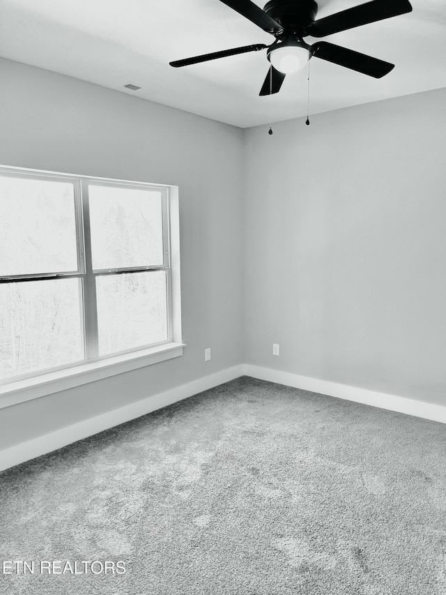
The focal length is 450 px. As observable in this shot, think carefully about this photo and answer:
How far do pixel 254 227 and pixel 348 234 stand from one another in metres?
1.00

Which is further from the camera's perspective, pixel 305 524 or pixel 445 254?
pixel 445 254

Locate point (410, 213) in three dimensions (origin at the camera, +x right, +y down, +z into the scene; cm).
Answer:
(145, -65, 346)

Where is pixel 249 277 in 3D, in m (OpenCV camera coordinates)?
(0.27, -0.20, 4.51)

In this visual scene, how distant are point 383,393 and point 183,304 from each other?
73.0 inches

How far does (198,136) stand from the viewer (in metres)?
3.91

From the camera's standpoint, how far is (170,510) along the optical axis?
7.70 feet

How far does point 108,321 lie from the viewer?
344cm

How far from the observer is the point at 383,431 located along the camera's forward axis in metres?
3.28

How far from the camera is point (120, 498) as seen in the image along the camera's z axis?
2461 millimetres

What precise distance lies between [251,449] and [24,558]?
1.49 meters

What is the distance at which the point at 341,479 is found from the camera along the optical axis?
265cm

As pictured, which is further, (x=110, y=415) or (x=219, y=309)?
(x=219, y=309)

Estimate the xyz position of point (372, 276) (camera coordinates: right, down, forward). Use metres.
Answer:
(1.24, -0.17, 3.70)

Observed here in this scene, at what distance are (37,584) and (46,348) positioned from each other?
1535 mm

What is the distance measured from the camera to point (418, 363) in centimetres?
353

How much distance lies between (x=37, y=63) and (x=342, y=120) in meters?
2.36

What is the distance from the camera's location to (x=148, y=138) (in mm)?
3463

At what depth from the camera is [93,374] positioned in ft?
10.5

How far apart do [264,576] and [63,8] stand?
2644mm

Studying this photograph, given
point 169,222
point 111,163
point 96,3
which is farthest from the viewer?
point 169,222

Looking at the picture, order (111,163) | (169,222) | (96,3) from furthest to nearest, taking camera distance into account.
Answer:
(169,222), (111,163), (96,3)

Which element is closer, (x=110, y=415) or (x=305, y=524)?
(x=305, y=524)
